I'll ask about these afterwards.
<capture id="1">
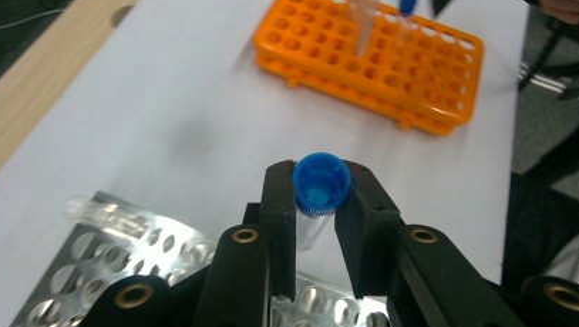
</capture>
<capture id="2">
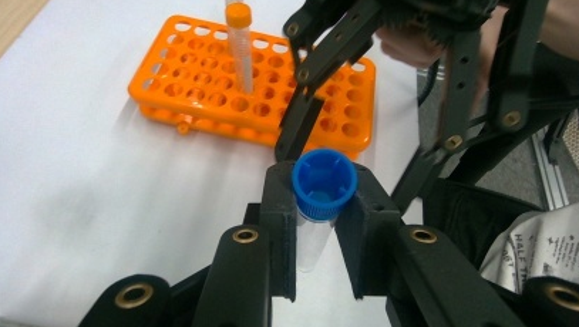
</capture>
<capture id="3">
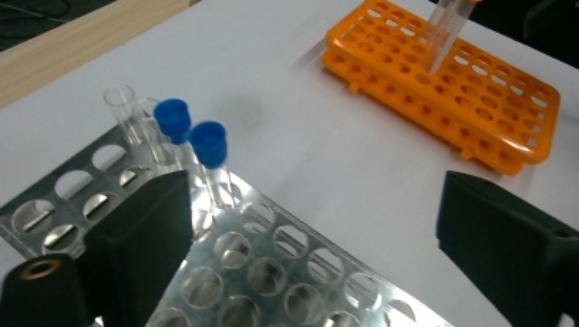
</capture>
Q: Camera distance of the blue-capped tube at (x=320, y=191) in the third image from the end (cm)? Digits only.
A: 10
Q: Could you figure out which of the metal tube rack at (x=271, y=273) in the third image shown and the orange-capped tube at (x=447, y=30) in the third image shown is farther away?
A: orange-capped tube
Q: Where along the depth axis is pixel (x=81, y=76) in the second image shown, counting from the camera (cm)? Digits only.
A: 35
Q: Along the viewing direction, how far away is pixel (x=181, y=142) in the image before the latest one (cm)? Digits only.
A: 33
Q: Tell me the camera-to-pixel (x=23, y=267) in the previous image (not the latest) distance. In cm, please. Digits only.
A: 26
